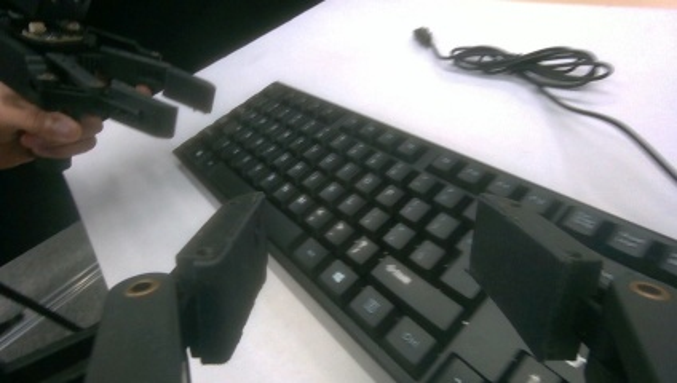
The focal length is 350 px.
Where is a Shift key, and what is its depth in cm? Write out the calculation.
Position in the image: (423, 299)
Opposite edges: (377, 266), (454, 321)
Size in the image = sqrt((454 - 377)^2 + (321 - 266)^2) = 95 px
Actual size: about 4.4 cm
Distance = focal length * actual size / size in the image = 350 * 4.4 / 95 = 16.2 cm
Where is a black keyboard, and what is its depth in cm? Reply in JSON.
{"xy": [372, 192], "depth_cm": 21.5}
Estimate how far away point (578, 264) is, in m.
0.065
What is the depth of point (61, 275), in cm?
121.0
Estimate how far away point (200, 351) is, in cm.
6.9
